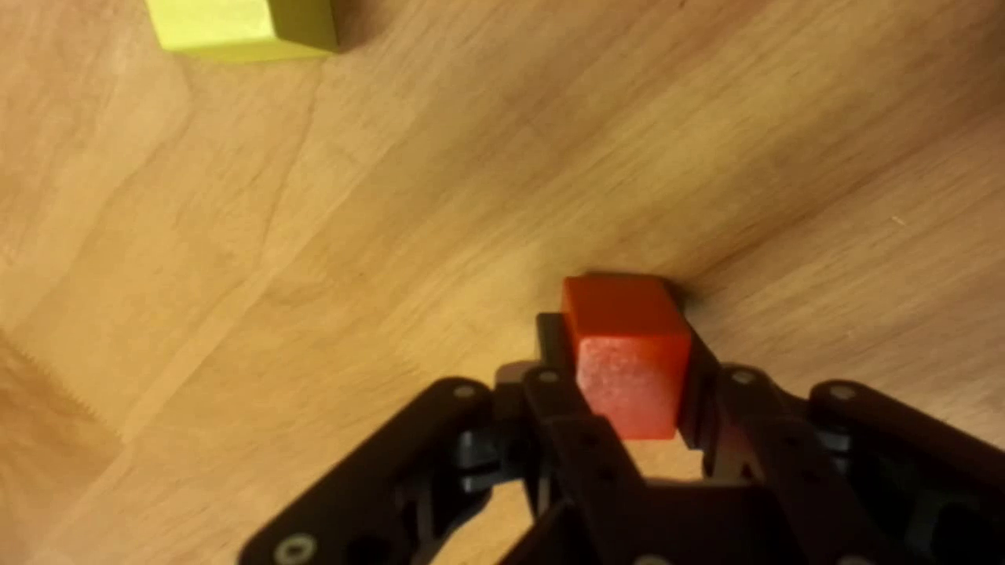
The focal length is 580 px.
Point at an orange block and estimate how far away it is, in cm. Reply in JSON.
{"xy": [630, 332], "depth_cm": 13.8}
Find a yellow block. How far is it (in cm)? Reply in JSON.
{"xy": [224, 30], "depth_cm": 13.7}
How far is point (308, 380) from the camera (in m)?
0.220
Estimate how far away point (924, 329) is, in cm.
15.1
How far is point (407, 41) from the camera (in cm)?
15.5
